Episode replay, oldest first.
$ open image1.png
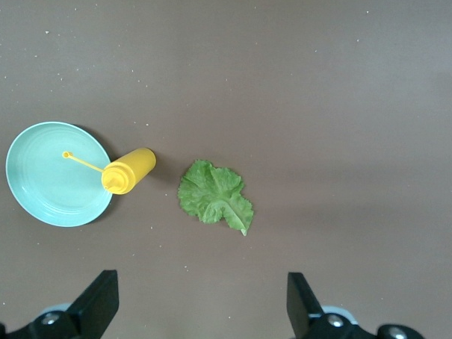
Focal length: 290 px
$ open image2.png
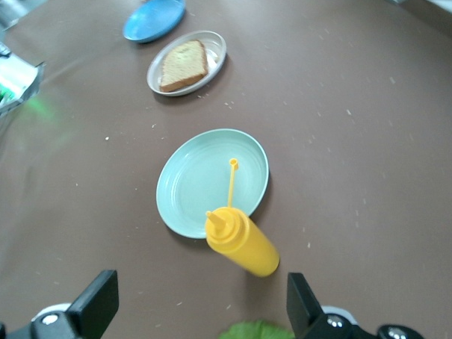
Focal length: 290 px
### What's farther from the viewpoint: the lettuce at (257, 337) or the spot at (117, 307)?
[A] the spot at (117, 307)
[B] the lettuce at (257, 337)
B

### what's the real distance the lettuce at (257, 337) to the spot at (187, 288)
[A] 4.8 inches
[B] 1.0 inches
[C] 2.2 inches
A

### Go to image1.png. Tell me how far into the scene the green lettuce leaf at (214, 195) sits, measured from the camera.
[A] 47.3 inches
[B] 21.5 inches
B

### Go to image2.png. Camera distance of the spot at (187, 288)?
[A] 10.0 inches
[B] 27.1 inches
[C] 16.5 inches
C

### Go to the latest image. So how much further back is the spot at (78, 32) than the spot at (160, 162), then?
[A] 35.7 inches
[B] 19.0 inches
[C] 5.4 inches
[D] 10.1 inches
B

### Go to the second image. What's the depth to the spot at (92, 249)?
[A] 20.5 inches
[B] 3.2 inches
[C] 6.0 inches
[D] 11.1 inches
A

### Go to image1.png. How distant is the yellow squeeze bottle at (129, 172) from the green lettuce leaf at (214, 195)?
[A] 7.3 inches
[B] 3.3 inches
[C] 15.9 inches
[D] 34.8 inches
A

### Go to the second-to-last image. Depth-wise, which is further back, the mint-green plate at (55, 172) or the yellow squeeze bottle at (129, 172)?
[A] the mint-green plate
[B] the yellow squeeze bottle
A

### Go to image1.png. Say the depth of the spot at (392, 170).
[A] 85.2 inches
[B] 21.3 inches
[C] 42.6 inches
B

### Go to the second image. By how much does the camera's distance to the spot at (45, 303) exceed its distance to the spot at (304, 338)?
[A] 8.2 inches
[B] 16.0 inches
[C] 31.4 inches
B

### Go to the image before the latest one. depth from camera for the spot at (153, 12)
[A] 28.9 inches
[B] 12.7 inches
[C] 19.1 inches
C

